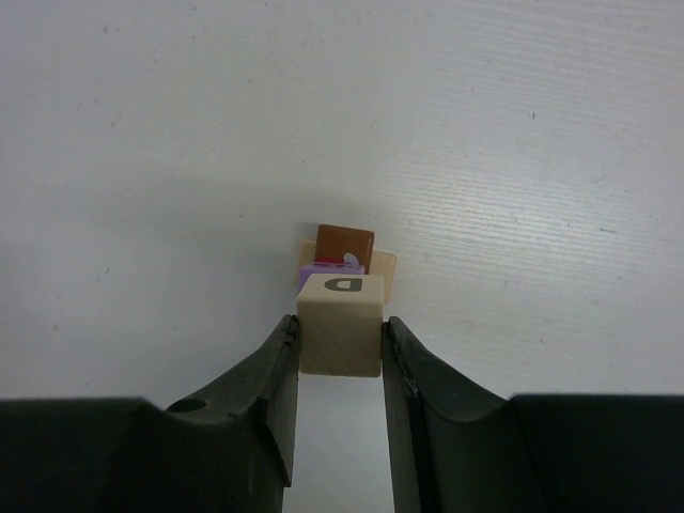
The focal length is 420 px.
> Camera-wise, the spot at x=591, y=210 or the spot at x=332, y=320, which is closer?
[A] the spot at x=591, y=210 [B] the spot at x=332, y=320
B
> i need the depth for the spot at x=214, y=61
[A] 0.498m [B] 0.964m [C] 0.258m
C
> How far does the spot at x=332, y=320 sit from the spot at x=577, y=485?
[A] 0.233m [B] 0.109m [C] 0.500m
B
